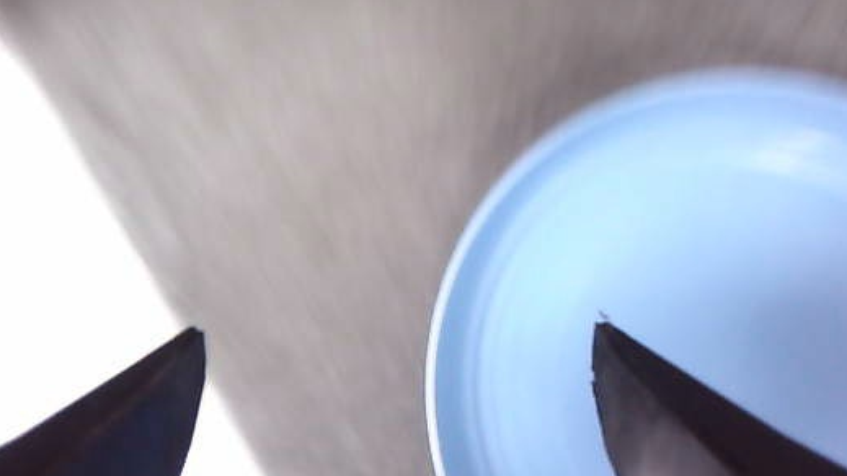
* **the blue plate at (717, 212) distance (gripper tips) (inches):** 6
